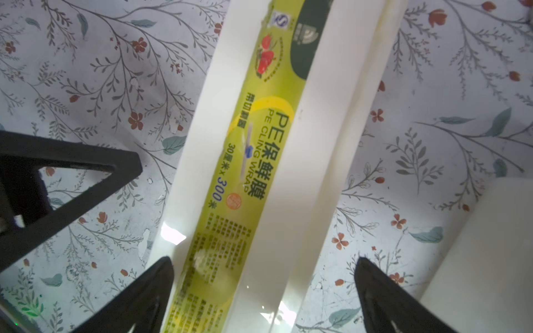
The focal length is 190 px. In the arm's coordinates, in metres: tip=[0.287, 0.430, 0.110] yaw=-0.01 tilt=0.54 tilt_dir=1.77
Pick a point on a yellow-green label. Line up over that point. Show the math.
Yellow-green label: at (295, 21)
Going straight down, the gripper lands at: (265, 269)
Error right in the image: about 0.016 m
Error up in the image: about 0.116 m
Image right, in the arm's axes = (cos(yaw), sin(yaw)) = (cos(-0.01), sin(-0.01)) = (1.000, -0.010)
Image up, in the arm's axes = (-sin(yaw), cos(yaw)) = (0.010, 1.000)
Move = error right * image right + error up * image up = 0.016 * (1.000, -0.010) + 0.116 * (0.010, 1.000) = (0.017, 0.116) m
Goal = tip + move = (0.287, 0.430) + (0.017, 0.116) = (0.304, 0.546) m
Length of the move = sqrt(0.017^2 + 0.116^2) = 0.117 m
Lined up to begin with (within 0.02 m)? 0.117 >= 0.02, so no
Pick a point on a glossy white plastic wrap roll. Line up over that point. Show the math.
Glossy white plastic wrap roll: at (304, 204)
Going straight down, the gripper lands at: (265, 269)
Error right in the image: about 0.020 m
Error up in the image: about 0.032 m
Image right, in the arm's axes = (cos(yaw), sin(yaw)) = (cos(-0.01), sin(-0.01)) = (1.000, -0.010)
Image up, in the arm's axes = (-sin(yaw), cos(yaw)) = (0.010, 1.000)
Move = error right * image right + error up * image up = 0.020 * (1.000, -0.010) + 0.032 * (0.010, 1.000) = (0.020, 0.032) m
Goal = tip + move = (0.287, 0.430) + (0.020, 0.032) = (0.307, 0.462) m
Length of the move = sqrt(0.020^2 + 0.032^2) = 0.038 m
Lined up to begin with (within 0.02 m)? 0.038 >= 0.02, so no
